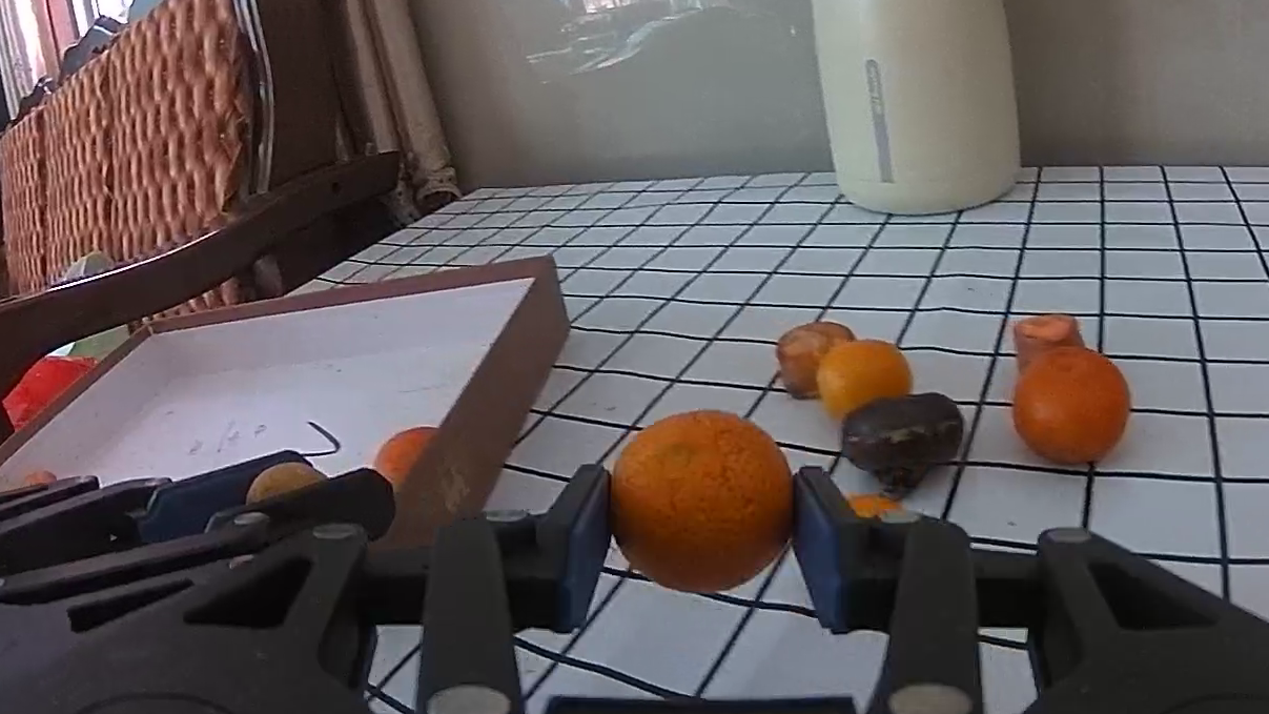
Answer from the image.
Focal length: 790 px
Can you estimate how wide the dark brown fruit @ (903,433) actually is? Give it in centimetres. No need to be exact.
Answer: About 4 cm, judging by the image.
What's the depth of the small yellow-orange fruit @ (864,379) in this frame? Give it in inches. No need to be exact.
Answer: It's about 11 in away.
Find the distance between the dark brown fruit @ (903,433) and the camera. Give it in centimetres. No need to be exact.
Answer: Approximately 25 cm.
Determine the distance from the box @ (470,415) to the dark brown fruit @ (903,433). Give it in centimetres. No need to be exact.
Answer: Just about 16 cm.
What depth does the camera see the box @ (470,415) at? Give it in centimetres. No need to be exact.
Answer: Depth: 29 cm.
